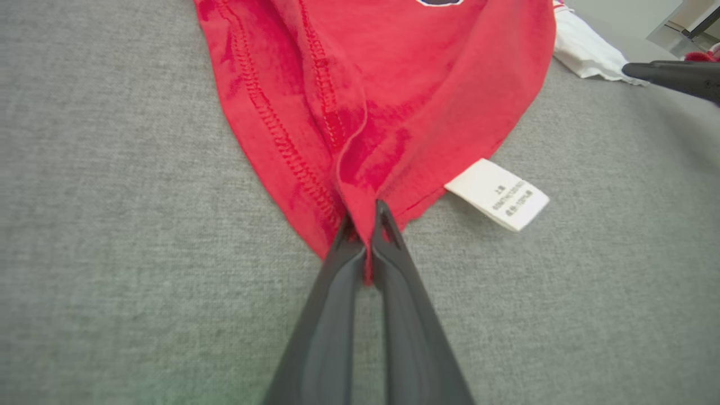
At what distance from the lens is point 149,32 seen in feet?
0.385

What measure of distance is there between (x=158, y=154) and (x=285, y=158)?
1.69 inches

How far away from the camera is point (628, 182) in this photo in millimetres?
153

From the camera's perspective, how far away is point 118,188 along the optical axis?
8.6 centimetres

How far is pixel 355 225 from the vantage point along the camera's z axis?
8.9cm

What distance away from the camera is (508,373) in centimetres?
9.5

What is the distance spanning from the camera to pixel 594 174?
14.8cm

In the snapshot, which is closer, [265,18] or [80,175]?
[80,175]

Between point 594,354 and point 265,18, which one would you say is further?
point 265,18

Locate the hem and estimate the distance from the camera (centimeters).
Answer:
(324, 81), 11.5 centimeters

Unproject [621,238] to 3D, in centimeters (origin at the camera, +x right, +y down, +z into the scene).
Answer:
(13.2, 2.3, 13.3)

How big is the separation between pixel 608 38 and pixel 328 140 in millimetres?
362

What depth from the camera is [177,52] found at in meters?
0.116

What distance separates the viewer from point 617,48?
0.270 meters

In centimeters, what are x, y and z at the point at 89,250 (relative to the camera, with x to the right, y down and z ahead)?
(-7.9, 1.7, 7.7)

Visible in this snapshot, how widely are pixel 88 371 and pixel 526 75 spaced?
8.71 inches

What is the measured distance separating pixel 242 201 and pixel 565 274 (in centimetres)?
13.5

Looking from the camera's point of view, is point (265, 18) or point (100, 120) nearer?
point (100, 120)
